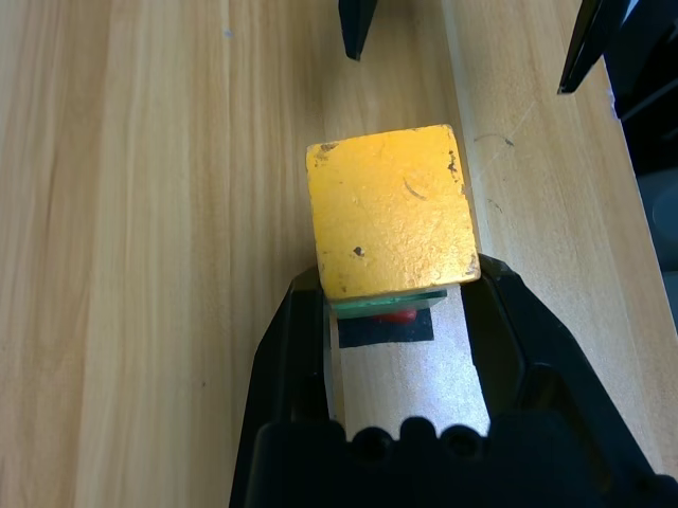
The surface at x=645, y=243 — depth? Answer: approx. 23.4 cm
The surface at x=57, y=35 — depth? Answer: approx. 28.5 cm
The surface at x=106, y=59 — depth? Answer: approx. 28.1 cm
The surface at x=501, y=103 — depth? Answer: approx. 26.2 cm
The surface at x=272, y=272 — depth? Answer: approx. 24.3 cm
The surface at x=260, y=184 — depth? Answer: approx. 25.8 cm
